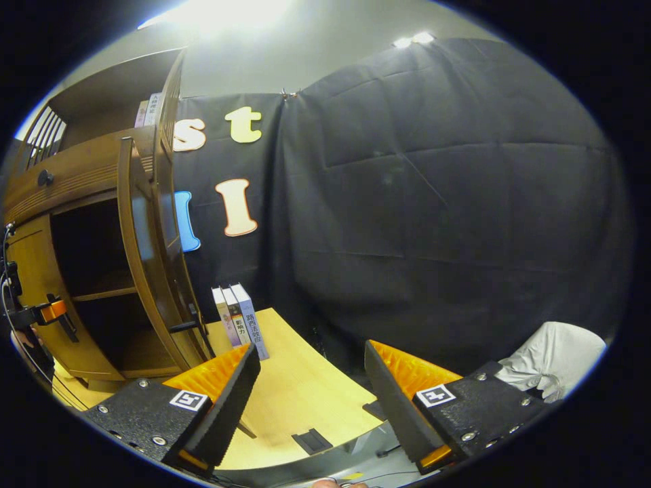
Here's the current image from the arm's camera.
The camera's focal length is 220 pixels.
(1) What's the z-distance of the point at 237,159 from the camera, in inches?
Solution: 37.2 in
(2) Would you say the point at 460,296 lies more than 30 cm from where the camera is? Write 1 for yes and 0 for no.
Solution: 1
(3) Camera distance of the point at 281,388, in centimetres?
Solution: 42.9 cm
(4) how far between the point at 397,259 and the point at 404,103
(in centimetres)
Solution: 61.6 cm
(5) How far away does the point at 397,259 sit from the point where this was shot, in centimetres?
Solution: 66.9 cm
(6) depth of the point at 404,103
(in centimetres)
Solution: 56.6 cm
